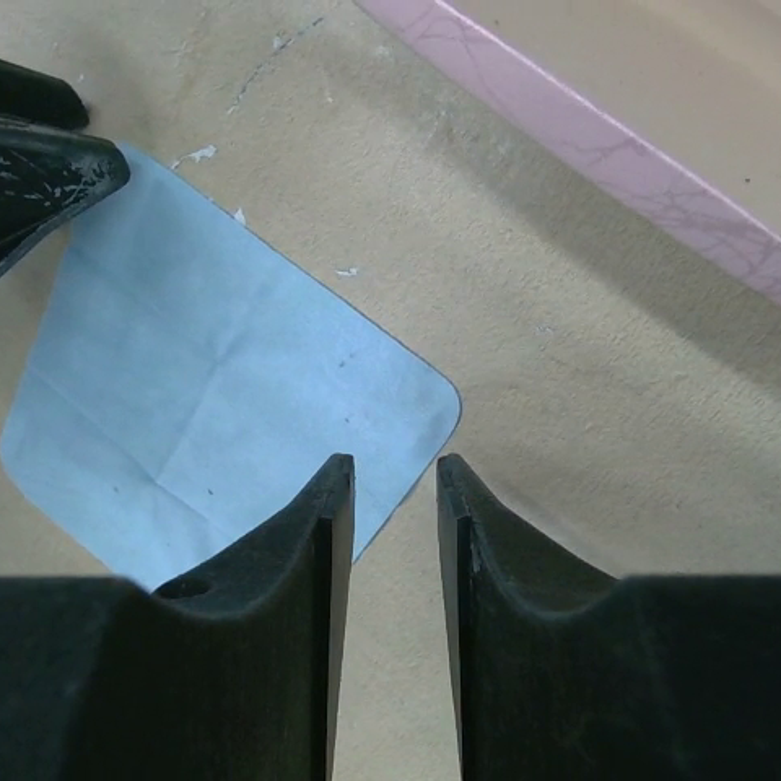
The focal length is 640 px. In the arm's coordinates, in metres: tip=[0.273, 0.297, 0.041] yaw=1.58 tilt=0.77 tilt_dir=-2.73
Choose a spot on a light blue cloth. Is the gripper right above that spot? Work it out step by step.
Light blue cloth: pixel (199, 373)
Going straight down, the gripper lands at: (434, 436)
Offset right in the image ≈ -0.078 m
Offset up in the image ≈ 0.014 m
Image right, in the arm's axes = (cos(yaw), sin(yaw)) = (cos(1.58), sin(1.58)) = (-0.009, 1.000)
Image up, in the arm's axes = (-sin(yaw), cos(yaw)) = (-1.000, -0.009)
Move = offset right × image right + offset up × image up = -0.078 × (-0.009, 1.000) + 0.014 × (-1.000, -0.009) = (-0.013, -0.078) m
Target = tip + move = (0.273, 0.297) + (-0.013, -0.078) = (0.260, 0.219) m
Length of the move = √((-0.013)² + (-0.078)²) = 0.079 m
Lined up (within 0.02 m)? 0.079 ≥ 0.02, so no
